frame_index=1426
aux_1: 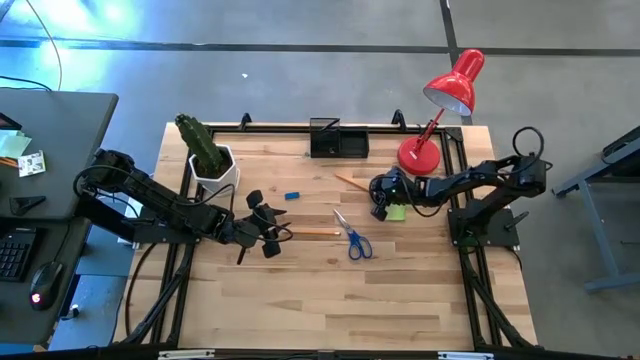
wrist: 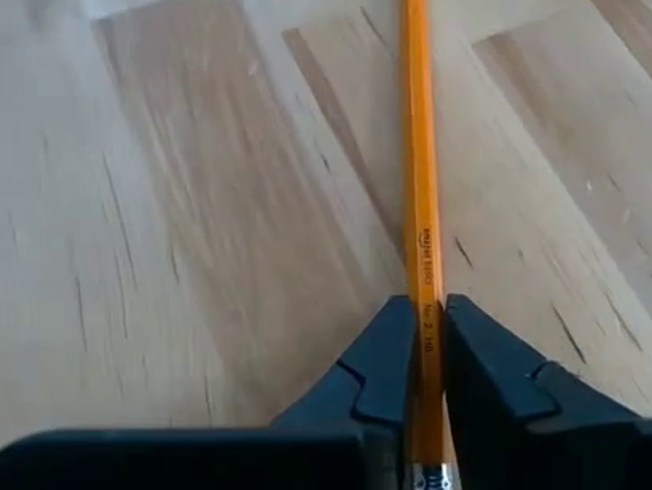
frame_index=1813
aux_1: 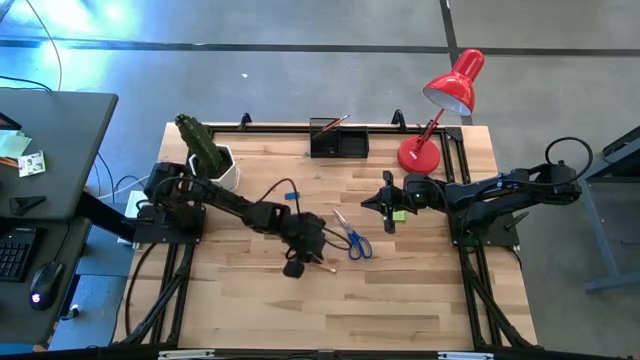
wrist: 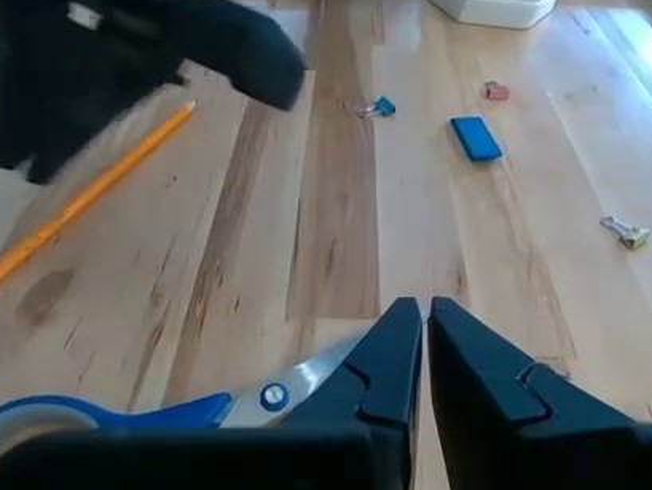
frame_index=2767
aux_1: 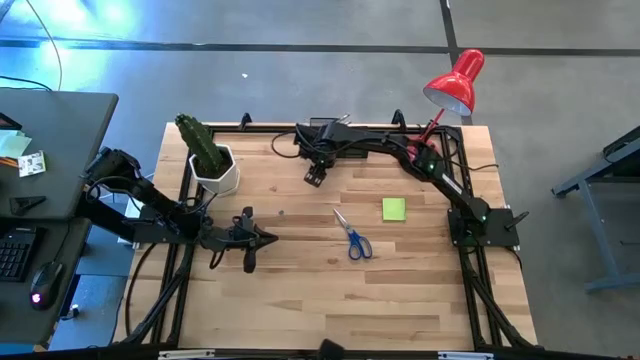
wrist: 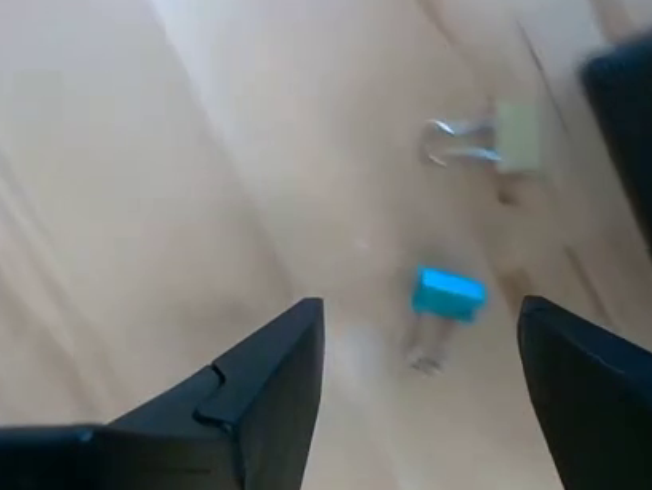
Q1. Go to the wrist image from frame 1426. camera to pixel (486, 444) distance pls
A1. Roughly 7.1 centimeters.

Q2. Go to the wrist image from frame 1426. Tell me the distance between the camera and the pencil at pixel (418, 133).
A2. Estimated at 12.2 centimeters.

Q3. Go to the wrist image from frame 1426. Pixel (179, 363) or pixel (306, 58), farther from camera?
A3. Farther: pixel (306, 58)

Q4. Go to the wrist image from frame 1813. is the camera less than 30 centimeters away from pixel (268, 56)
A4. yep

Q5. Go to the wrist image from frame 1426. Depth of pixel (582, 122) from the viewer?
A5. The camera is 13.2 centimeters from pixel (582, 122).

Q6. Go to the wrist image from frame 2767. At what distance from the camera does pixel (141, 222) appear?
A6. It's roughly 12.3 centimeters from the lens.

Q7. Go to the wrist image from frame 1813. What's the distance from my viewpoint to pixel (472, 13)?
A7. Maybe 45.8 centimeters.

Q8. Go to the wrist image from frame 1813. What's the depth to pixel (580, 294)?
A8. Maybe 24.8 centimeters.

